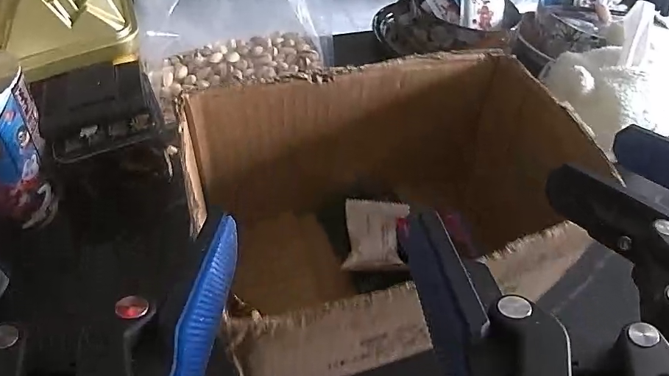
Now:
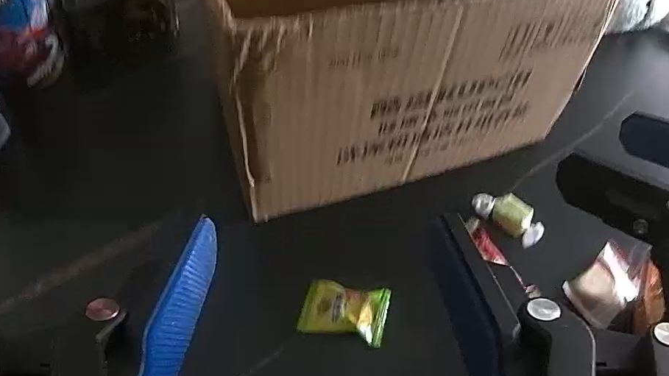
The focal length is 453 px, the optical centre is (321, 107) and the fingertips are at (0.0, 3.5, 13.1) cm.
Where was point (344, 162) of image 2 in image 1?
[334, 367]
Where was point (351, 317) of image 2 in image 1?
out of view
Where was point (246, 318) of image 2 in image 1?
out of view
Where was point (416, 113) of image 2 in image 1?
[402, 334]
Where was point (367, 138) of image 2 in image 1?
[356, 354]
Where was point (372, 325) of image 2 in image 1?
out of view
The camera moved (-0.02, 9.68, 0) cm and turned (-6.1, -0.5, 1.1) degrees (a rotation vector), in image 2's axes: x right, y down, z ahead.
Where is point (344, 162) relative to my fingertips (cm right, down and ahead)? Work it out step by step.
Match in image 1: (334, 367)
Lens distortion: too large to triangulate
Depth ~ 25.2 cm
Right of the camera = (x - centre x) * depth / focal length = (344 - 321) * 25.2 / 453 = 1.3 cm
Down from the camera = (y - centre y) * depth / focal length = (162 - 107) * 25.2 / 453 = 3.1 cm
From the fingertips = (right, down, depth) - fingertips = (1.3, 3.1, 25.2) - (0.0, 3.5, 13.1) = (1.3, -0.4, 12.1) cm
Between the fingers? no
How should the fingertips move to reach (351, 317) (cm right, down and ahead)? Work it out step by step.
Match in image 1: out of view, so can't triangulate
Depth ~ 22.3 cm
Right of the camera ~ 1.6 cm
Down from the camera ~ 11.2 cm
From the fingertips = (right, down, depth) - fingertips = (1.6, 11.2, 22.3) - (0.0, 3.5, 13.1) = (1.6, 7.7, 9.2) cm
Between the fingers? no
